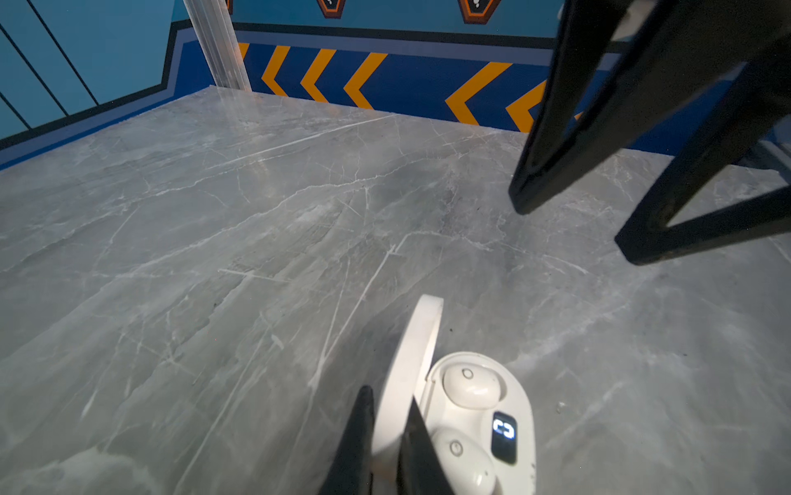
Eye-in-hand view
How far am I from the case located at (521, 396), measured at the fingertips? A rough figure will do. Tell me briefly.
Estimated at 6 centimetres.
